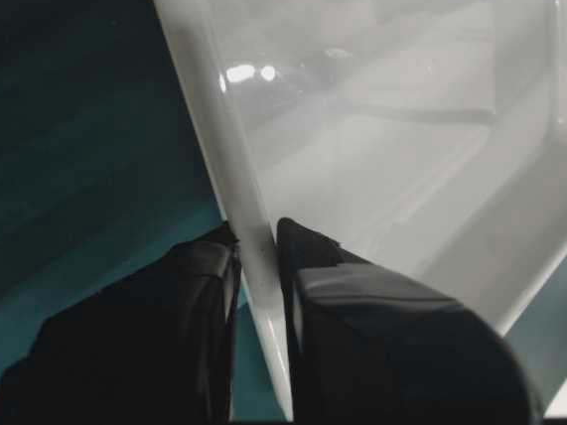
Between point (81, 6) and point (529, 337), which is at greater depth? Answer in a sentence.

For point (81, 6) versus point (529, 337), the deeper object is point (529, 337).

Point (184, 239) is how far from the camera? Answer in a sentence.

The depth at point (184, 239) is 6.7 in.

Give me the range from the camera to point (36, 152). Answer in a sentence.

Relative to the camera, point (36, 152) sits at a depth of 5.3 in.

What distance is point (102, 216) from the camera at? Answer in a sentence.

From the viewpoint of this photo, point (102, 216) is 5.9 in away.

How much distance separates the camera from point (550, 300)? Answer in a sentence.

Point (550, 300) has a depth from the camera of 15.1 in.

Give the depth of point (102, 83) relative to the camera. Answer in a sentence.

Measured from the camera, point (102, 83) is 5.6 in away.

